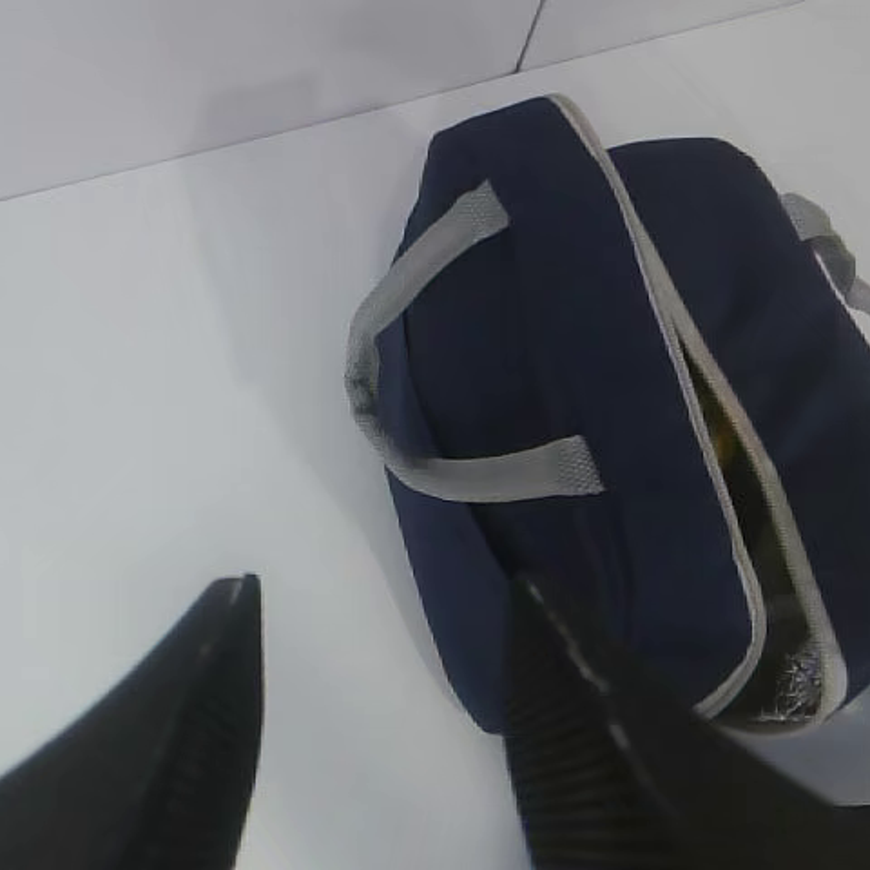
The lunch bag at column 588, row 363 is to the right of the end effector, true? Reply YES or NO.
YES
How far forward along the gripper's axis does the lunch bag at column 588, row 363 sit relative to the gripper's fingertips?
Estimated 15.4 cm.
